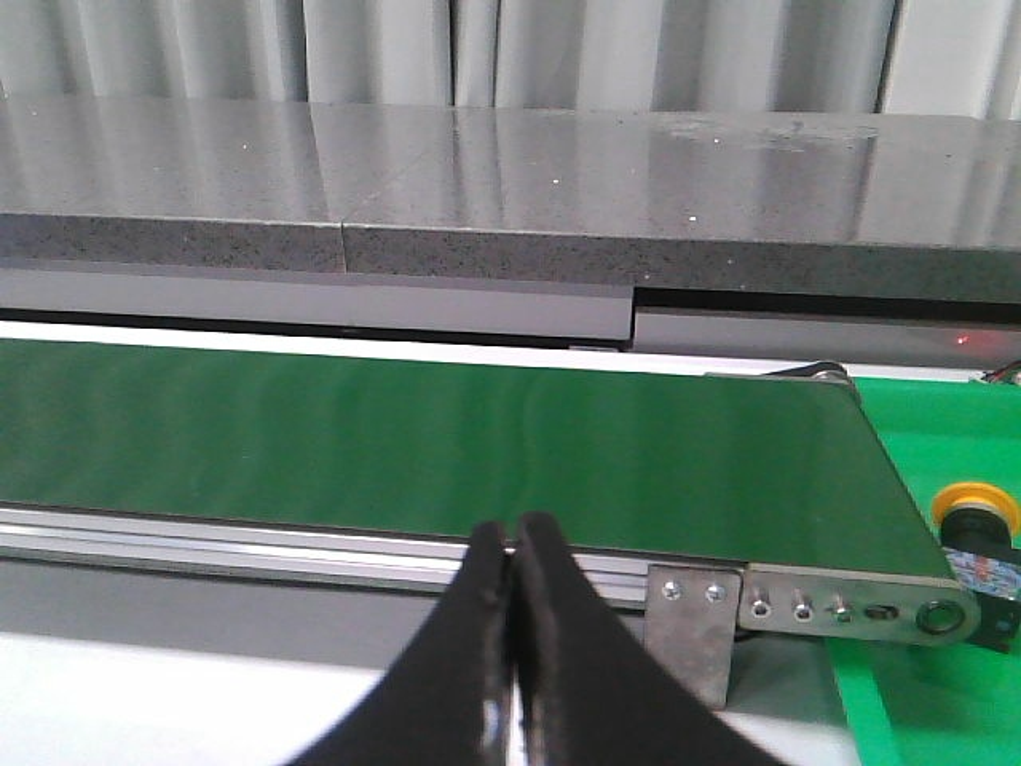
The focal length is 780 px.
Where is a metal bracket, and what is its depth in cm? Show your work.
Location: (694, 624)
Opposite edges: (644, 629), (733, 639)
Apparent size = √((733 - 644)² + (639 - 629)²) = 90 px
Real size ≈ 3.3 cm
Depth = focal length × real size / apparent size = 780 × 3.3 / 90 = 28.6 cm
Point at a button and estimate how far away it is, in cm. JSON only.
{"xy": [981, 541], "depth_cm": 35.5}
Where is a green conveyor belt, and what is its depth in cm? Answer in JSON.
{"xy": [433, 439], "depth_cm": 36.3}
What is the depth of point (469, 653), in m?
0.078
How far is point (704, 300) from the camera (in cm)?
59.7
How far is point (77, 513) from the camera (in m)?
0.317
